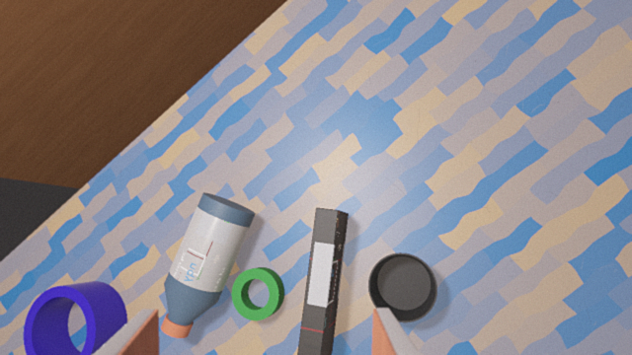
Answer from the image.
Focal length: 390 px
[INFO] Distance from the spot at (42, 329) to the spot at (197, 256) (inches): 9.2
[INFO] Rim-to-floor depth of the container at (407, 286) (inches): 1.3
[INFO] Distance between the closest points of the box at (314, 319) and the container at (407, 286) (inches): 1.3
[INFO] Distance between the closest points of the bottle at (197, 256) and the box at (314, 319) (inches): 2.9
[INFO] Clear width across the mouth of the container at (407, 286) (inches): 2.3
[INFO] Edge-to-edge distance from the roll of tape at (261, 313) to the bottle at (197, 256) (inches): 0.3
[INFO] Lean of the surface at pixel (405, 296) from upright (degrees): 90
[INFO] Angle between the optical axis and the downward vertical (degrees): 17
